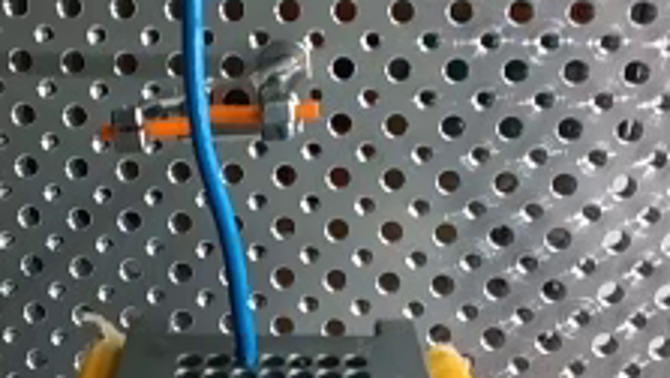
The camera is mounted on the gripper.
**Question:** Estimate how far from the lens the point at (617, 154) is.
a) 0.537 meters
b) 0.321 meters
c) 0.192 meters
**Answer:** b

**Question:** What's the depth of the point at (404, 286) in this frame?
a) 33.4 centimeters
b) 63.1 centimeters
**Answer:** a

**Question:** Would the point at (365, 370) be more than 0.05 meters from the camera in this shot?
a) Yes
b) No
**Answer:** a

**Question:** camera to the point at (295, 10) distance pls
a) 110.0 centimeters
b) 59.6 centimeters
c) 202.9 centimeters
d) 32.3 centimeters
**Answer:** d

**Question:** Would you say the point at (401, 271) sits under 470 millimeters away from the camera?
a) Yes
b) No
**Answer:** a

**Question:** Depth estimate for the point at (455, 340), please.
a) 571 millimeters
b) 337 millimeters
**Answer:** b

